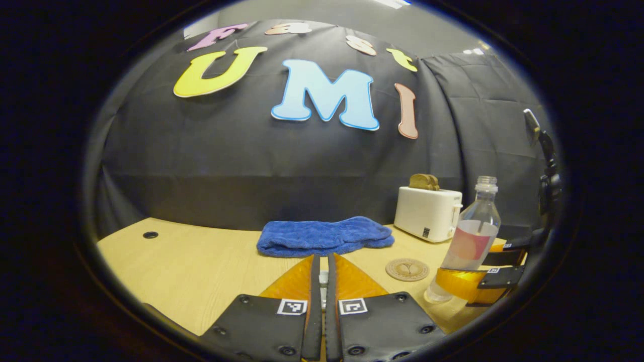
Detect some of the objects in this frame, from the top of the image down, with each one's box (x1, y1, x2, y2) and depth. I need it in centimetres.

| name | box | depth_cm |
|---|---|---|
| blue letter M | [271, 59, 379, 131] | 49.8 |
| white toaster | [394, 187, 463, 243] | 36.6 |
| blue towel | [257, 216, 394, 257] | 33.4 |
| round wooden coaster | [385, 258, 429, 282] | 24.5 |

